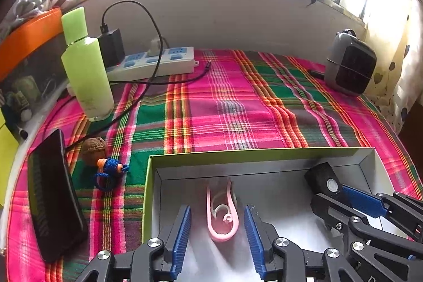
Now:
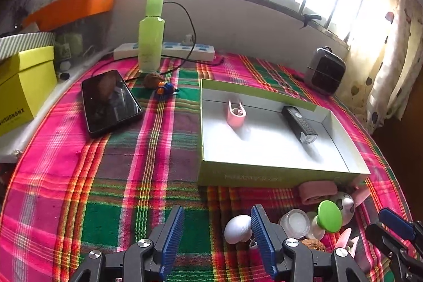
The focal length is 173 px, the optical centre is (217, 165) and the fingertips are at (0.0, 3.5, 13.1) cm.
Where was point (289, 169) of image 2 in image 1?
out of view
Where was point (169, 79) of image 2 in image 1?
[122, 133]
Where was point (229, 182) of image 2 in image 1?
out of view
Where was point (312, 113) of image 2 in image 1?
[348, 158]
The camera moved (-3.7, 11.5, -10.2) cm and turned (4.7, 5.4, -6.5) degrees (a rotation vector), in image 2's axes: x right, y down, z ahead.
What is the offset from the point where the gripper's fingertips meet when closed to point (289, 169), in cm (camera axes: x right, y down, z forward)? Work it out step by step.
Match in image 1: out of view, so can't triangulate
Depth by eye ≈ 14.4 cm
Right of the camera ≈ 6.4 cm
Down from the camera ≈ 0.4 cm
From the fingertips = (right, down, depth) - fingertips = (6.4, 0.4, 14.4) - (0.0, 3.5, 13.1) = (6.4, -3.1, 1.3) cm
If I closed now, would that point be between the fingertips? no
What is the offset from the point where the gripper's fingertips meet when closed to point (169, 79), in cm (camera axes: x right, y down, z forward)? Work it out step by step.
Match in image 1: (122, 133)
Lens distortion: noticeable, but triangulation still works here
Corrected for the turn = (122, 133) rotated by (-4.7, -5.4, 6.5) degrees = (105, 134)
Disparity in x = 105 - 169 = -64 px
Pixels from centre = 105 - 217 = -112 px
Depth = (focal length · move right - pixels from centre · move ahead) / disparity = (173 · (-3.7) - (-112) · (-10.2)) / (-64) = (-640.1 - 1142.4) / (-64) = -1782.5 / (-64) = 27.9 cm
Right of the camera ≈ -8.6 cm
Down from the camera ≈ -15.5 cm
From the fingertips = (right, down, depth) - fingertips = (-8.6, -15.5, 27.9) - (0.0, 3.5, 13.1) = (-8.6, -19.0, 14.8) cm
If I closed now, would that point be between the fingertips? no
